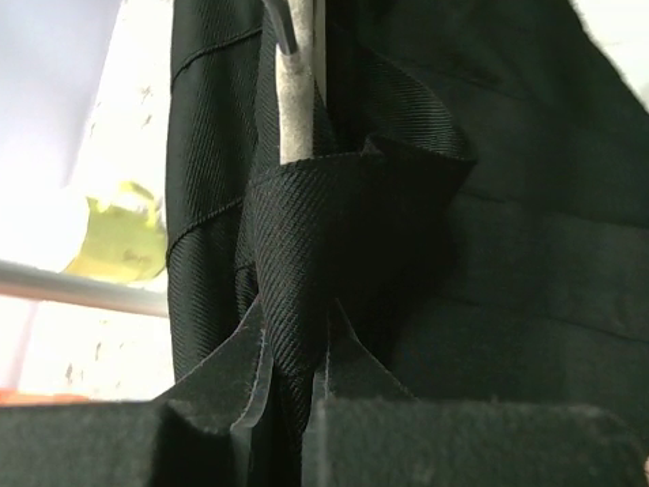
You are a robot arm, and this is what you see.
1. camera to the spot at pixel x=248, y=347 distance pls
The spot at pixel x=248, y=347 sits about 10.2 cm away.
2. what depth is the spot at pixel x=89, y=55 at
Roughly 72.6 cm.
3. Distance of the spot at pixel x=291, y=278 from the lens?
I'd estimate 9.6 cm.
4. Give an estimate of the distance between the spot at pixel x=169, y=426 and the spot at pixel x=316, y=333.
It's about 6.7 cm.
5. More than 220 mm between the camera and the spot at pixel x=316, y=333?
No.
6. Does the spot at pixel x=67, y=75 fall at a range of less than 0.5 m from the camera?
No.
